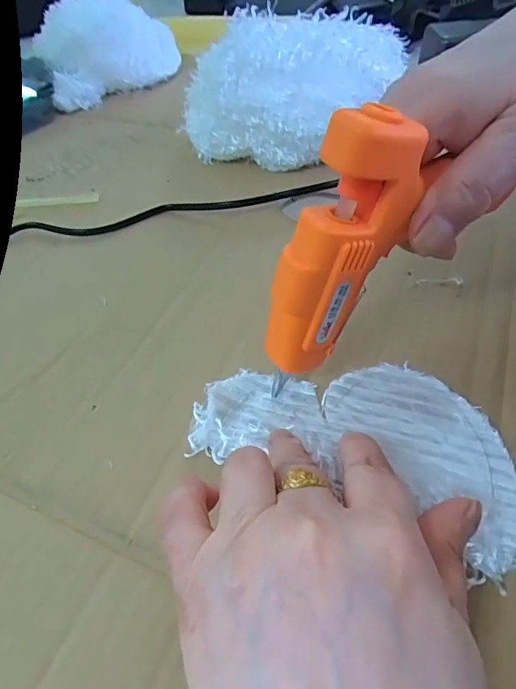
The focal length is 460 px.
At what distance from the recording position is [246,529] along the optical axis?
138 millimetres

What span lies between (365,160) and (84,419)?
0.181m

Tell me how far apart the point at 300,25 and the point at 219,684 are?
0.398 m

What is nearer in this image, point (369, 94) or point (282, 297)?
point (282, 297)

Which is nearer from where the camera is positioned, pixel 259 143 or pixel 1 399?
pixel 1 399

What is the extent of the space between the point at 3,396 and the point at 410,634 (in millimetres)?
224

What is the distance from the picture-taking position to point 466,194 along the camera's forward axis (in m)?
0.173

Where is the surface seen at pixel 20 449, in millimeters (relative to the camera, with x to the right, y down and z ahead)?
(-118, 52, 229)

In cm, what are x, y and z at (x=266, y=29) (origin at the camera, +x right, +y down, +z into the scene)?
(0.6, -23.8, 34.2)

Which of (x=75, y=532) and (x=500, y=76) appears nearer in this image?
(x=500, y=76)

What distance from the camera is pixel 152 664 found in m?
0.171

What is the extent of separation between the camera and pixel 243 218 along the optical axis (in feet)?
1.115

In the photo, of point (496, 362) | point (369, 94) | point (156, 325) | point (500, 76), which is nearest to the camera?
point (500, 76)

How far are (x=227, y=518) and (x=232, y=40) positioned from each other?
0.332 meters

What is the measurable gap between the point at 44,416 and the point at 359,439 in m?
0.161

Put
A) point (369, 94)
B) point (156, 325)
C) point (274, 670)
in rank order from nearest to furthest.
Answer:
point (274, 670)
point (156, 325)
point (369, 94)

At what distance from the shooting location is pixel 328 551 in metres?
0.127

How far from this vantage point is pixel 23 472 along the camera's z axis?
0.222 meters

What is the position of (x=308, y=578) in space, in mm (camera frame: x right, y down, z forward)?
(13, 61, 124)

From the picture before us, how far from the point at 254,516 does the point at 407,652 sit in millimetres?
50

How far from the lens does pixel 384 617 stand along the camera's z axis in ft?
0.390

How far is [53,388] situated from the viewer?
0.824 ft

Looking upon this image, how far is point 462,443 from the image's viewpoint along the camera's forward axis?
0.698ft
